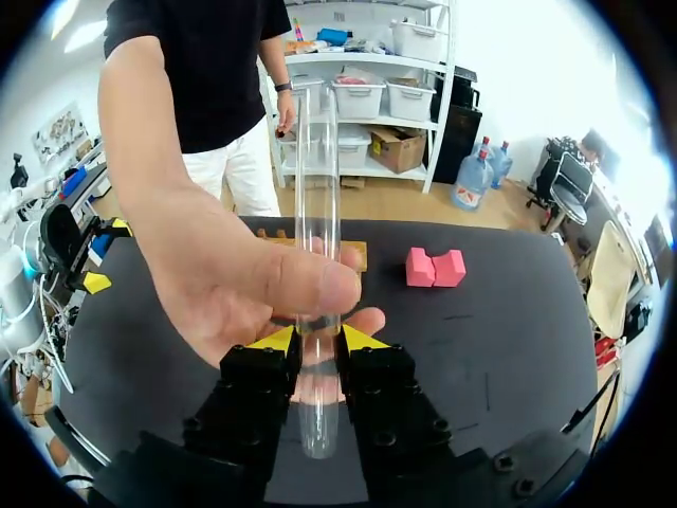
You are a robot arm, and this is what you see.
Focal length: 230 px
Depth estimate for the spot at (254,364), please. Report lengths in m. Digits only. 0.065
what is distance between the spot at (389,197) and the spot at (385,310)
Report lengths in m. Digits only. 1.430
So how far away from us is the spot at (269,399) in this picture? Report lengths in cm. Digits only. 5.8
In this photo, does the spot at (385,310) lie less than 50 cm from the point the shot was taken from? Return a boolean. true
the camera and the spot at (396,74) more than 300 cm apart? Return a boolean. false
